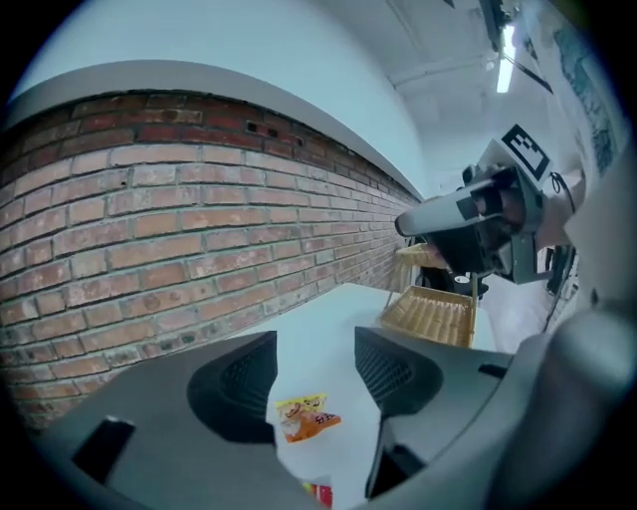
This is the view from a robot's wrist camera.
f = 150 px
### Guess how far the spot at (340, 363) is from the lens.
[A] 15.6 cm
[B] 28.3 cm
[B]

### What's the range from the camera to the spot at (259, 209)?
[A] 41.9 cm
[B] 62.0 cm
[A]

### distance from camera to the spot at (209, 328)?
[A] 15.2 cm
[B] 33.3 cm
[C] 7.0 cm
[B]

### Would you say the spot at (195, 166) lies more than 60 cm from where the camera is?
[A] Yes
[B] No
[B]

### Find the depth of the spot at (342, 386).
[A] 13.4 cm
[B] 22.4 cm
[B]

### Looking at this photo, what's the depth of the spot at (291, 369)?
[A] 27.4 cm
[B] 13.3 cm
[A]

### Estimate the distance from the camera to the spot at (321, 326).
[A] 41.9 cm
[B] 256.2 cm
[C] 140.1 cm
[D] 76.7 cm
[A]

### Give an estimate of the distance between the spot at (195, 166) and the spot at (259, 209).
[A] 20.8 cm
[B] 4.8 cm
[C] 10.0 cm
[A]

